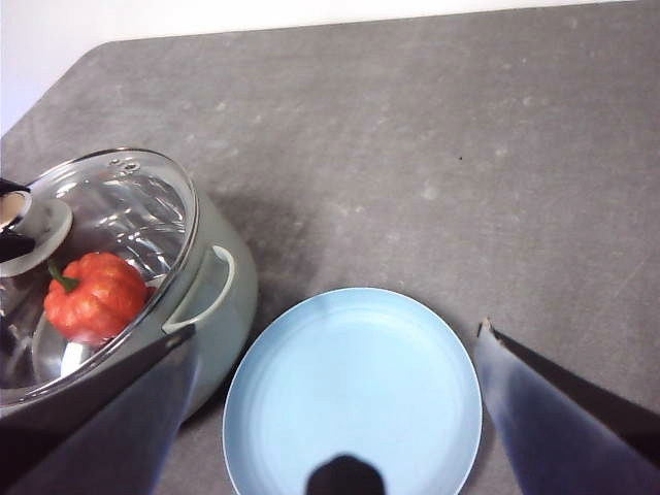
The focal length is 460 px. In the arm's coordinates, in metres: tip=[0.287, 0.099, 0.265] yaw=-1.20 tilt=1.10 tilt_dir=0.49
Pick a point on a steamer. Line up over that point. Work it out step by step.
Steamer: at (222, 299)
Going straight down, the gripper lands: below the picture
Offset right in the picture ≈ -0.109 m
Offset up in the picture ≈ 0.112 m
Picture right, in the arm's axes = (cos(yaw), sin(yaw)) = (cos(-1.20), sin(-1.20)) = (0.362, -0.932)
Picture up, in the arm's axes = (-sin(yaw), cos(yaw)) = (0.932, 0.362)
Move = offset right * picture right + offset up * picture up = -0.109 * (0.362, -0.932) + 0.112 * (0.932, 0.362) = (0.065, 0.142) m
Goal = tip + move = (0.287, 0.099) + (0.065, 0.142) = (0.352, 0.241) m
Distance to move = sqrt(0.065^2 + 0.142^2) = 0.156 m
Lined up before moving (within 0.02 m)? 0.156 >= 0.02, so no
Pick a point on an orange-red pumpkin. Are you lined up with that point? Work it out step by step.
Orange-red pumpkin: at (96, 295)
Going straight down, the gripper lands: below the picture
Offset right in the picture ≈ -0.233 m
Offset up in the picture ≈ 0.149 m
Picture right, in the arm's axes = (cos(yaw), sin(yaw)) = (cos(-1.20), sin(-1.20)) = (0.362, -0.932)
Picture up, in the arm's axes = (-sin(yaw), cos(yaw)) = (0.932, 0.362)
Move = offset right * picture right + offset up * picture up = -0.233 * (0.362, -0.932) + 0.149 * (0.932, 0.362) = (0.055, 0.271) m
Goal = tip + move = (0.287, 0.099) + (0.055, 0.271) = (0.342, 0.370) m
Distance to move = sqrt(0.055^2 + 0.271^2) = 0.277 m
Lined up (within 0.02 m)? 0.277 >= 0.02, so no
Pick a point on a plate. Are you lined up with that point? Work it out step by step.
Plate: at (356, 396)
Going straight down, the gripper lands: below the picture
Offset right in the picture ≈ -0.039 m
Offset up in the picture ≈ 0.087 m
Picture right, in the arm's axes = (cos(yaw), sin(yaw)) = (cos(-1.20), sin(-1.20)) = (0.362, -0.932)
Picture up, in the arm's axes = (-sin(yaw), cos(yaw)) = (0.932, 0.362)
Move = offset right * picture right + offset up * picture up = -0.039 * (0.362, -0.932) + 0.087 * (0.932, 0.362) = (0.067, 0.068) m
Goal = tip + move = (0.287, 0.099) + (0.067, 0.068) = (0.354, 0.167) m
Distance to move = sqrt(0.067^2 + 0.068^2) = 0.095 m
Lined up (within 0.02 m)? 0.095 >= 0.02, so no
